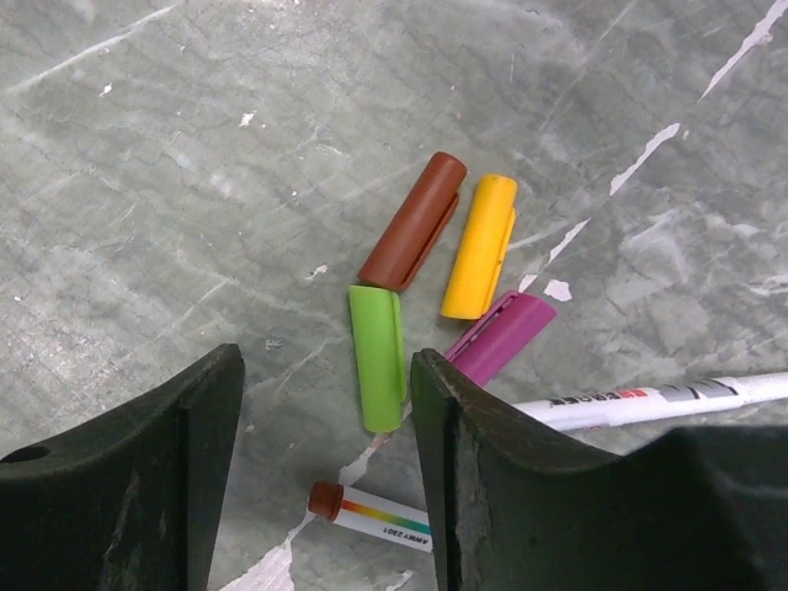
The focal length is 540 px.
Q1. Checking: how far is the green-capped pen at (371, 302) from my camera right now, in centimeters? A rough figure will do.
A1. 15

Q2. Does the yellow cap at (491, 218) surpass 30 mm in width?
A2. No.

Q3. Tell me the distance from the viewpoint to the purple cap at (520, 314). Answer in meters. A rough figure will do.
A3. 0.15

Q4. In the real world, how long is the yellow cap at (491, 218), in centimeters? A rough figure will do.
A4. 4

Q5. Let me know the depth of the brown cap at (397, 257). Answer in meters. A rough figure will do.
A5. 0.15

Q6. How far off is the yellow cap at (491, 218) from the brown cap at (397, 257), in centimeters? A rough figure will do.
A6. 3

